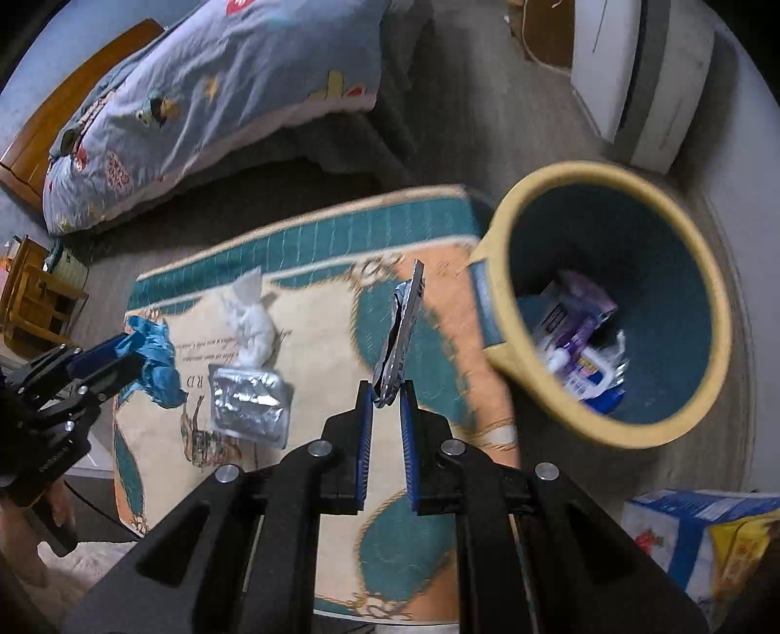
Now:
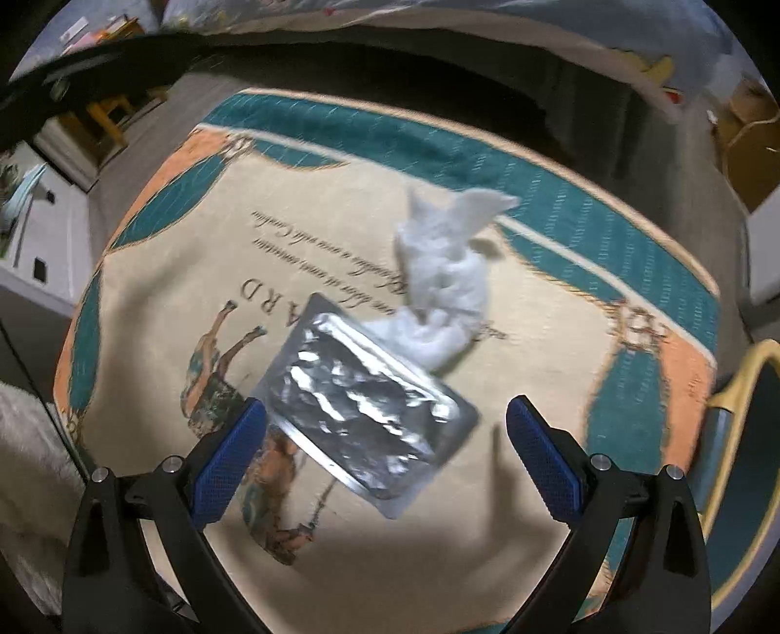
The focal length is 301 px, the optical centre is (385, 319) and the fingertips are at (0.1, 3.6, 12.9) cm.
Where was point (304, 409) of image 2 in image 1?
[225, 415]
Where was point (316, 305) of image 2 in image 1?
[212, 369]
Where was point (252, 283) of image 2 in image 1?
[190, 378]
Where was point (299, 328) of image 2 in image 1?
[211, 383]
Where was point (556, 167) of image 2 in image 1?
[294, 220]
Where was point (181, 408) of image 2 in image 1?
[187, 459]
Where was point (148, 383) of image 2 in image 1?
[168, 460]
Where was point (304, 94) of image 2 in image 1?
[169, 266]
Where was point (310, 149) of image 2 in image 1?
[185, 298]
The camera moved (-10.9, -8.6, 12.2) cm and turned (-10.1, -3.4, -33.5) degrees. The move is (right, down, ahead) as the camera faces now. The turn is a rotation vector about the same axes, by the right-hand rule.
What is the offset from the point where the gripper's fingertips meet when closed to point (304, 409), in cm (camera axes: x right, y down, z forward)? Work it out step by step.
In image 1: (225, 415)
Lens distortion: noticeable, but triangulation still works here
Without the rotation = (225, 415) rotated by (10.1, 3.4, 33.5) degrees = (238, 267)
Parallax in y = 267 - 409 = -142 px
Pixels from centre = 267 - 319 = -52 px
Depth = (focal length * move down - pixels from centre * move ahead) / parallax = (301 * (-8.6) - (-52) * 12.2) / (-142) = (-2588.6 - (-634.4)) / (-142) = -1954.2 / (-142) = 13.8 cm
Right of the camera ~ -4.0 cm
Down from the camera ~ 4.4 cm
Offset = (right, down, depth) - fingertips = (-4.0, 4.4, 13.8) - (0.1, 3.6, 12.9) = (-4.1, 0.8, 0.9) cm
Between the fingers? maybe
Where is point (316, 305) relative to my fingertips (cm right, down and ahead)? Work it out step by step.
In image 1: (212, 369)
Lens distortion: too large to triangulate
Depth ~ 14.2 cm
Right of the camera ~ -3.4 cm
Down from the camera ~ -0.7 cm
Offset = (right, down, depth) - fingertips = (-3.4, -0.7, 14.2) - (0.1, 3.6, 12.9) = (-3.5, -4.3, 1.3) cm
Between the fingers? no
